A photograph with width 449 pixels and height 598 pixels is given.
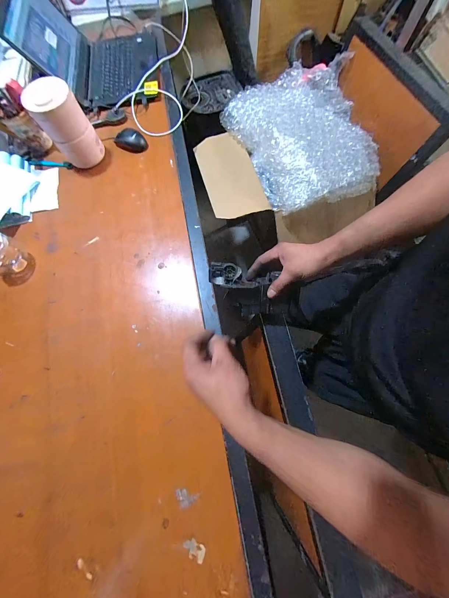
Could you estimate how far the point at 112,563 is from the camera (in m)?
0.436

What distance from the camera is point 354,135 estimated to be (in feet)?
2.365

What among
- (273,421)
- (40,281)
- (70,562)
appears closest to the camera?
(273,421)

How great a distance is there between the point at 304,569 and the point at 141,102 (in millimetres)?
1355

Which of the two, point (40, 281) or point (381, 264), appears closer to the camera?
point (381, 264)

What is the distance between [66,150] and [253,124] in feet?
1.931

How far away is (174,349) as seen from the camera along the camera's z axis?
1.782ft

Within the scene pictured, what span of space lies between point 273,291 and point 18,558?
66.9cm

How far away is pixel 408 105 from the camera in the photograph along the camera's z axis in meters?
0.826

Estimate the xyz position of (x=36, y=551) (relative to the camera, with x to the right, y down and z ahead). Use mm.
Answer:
(-353, 476, 430)

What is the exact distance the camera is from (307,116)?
734 mm

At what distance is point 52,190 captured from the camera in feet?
2.366

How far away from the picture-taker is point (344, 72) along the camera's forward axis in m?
0.827

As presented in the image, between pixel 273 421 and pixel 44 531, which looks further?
pixel 44 531

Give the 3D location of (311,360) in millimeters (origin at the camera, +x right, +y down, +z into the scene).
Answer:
(201, 142, 524)

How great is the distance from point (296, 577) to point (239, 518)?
0.159 meters

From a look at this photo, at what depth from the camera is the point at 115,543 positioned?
444 mm

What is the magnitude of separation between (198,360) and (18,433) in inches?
20.88

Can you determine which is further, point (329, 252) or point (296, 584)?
point (296, 584)

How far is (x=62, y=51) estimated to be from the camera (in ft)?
2.681

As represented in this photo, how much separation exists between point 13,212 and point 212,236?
94.1 centimetres

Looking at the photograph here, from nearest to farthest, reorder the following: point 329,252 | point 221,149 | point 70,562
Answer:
point 329,252
point 70,562
point 221,149

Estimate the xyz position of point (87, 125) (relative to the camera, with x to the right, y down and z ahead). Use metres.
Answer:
(-0.395, -0.501, 0.659)
